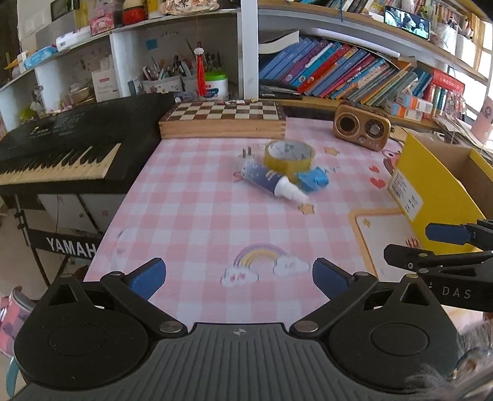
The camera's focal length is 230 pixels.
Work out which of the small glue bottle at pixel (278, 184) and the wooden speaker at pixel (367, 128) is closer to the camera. the small glue bottle
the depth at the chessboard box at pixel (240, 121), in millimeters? 468mm
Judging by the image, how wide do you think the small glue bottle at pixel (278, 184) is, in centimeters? 3.0cm
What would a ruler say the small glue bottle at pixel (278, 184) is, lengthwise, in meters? 0.116m
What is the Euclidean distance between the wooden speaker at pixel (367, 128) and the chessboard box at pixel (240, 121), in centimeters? 28.8cm
